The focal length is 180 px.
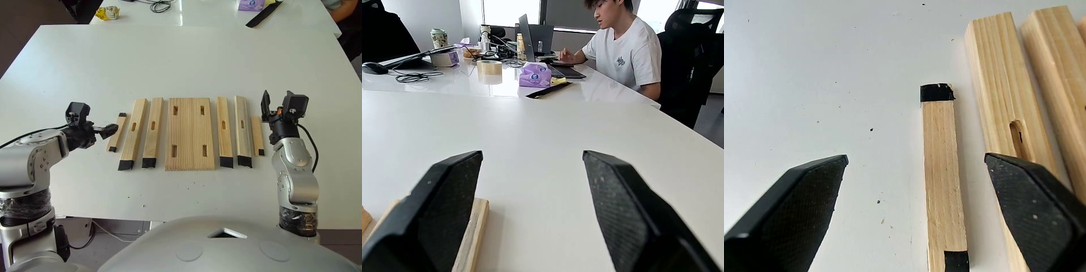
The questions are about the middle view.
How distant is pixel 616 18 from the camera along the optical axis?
2.969ft

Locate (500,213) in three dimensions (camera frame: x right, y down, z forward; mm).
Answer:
(-45, 82, 180)

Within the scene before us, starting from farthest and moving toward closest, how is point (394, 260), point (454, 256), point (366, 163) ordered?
1. point (366, 163)
2. point (454, 256)
3. point (394, 260)

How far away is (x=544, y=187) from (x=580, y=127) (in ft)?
0.608

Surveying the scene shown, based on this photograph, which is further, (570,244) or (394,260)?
(570,244)

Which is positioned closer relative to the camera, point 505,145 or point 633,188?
point 633,188

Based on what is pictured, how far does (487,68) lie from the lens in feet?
2.432

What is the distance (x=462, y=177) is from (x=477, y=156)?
0.021 metres

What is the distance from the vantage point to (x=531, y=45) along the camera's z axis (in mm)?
859

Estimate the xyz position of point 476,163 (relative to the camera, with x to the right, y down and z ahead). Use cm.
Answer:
(-3.6, 1.5, 9.5)

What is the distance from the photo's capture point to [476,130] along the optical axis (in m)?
0.328

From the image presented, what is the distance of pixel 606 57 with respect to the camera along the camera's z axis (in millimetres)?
986

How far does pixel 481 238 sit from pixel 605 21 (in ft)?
3.539

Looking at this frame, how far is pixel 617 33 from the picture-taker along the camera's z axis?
93.5 centimetres

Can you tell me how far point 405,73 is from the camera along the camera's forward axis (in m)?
0.646

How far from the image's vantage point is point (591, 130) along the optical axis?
355 millimetres

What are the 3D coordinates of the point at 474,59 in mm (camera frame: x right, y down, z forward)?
(-389, -429, 1008)

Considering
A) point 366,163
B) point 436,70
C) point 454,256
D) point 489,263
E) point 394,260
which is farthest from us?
point 436,70

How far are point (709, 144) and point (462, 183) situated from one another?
43.0cm

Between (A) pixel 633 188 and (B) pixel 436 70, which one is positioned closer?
(A) pixel 633 188

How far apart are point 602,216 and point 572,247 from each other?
0.332 ft

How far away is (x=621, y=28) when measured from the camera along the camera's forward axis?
35.97 inches

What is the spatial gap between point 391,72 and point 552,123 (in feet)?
2.260
